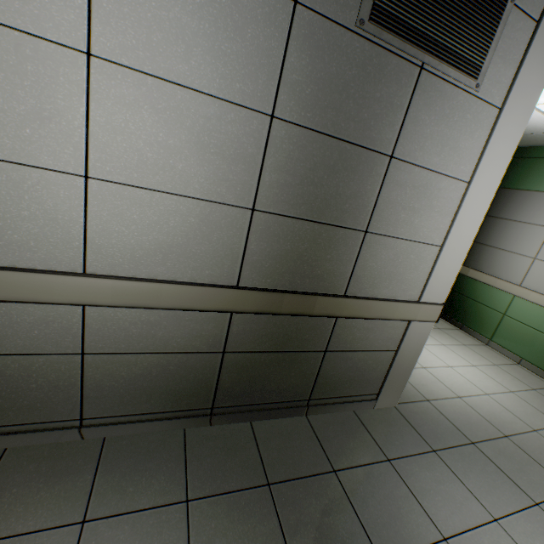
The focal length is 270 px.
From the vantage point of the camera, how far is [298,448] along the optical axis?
203 centimetres

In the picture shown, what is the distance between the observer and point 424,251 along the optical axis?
2.10m

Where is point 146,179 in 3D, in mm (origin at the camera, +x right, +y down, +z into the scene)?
(-618, -455, 1341)

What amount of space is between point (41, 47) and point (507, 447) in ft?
13.9

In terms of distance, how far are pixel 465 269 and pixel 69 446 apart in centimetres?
616

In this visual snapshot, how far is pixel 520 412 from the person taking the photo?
3092 mm

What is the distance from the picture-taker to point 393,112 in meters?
1.61

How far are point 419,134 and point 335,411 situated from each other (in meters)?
2.28

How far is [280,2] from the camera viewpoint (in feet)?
4.11

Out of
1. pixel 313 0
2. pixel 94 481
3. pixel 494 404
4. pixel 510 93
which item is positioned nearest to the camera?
pixel 313 0

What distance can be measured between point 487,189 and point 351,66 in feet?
4.63

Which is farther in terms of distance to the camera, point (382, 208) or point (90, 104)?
point (382, 208)

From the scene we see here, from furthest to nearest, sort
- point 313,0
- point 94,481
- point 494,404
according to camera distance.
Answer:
point 494,404 > point 94,481 > point 313,0

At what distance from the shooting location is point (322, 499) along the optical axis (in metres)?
1.72

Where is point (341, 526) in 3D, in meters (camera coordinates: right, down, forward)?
(0.41, 1.50, 1.61)

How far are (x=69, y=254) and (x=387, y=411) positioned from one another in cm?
284

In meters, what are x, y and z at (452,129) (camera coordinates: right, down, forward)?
(1.19, -0.93, 1.79)

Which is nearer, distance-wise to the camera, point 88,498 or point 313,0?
point 313,0

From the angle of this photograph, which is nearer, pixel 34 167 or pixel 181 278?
pixel 34 167

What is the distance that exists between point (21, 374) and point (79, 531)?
84cm

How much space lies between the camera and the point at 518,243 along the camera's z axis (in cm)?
449

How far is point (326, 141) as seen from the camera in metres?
1.55

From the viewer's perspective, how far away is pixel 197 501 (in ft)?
5.11
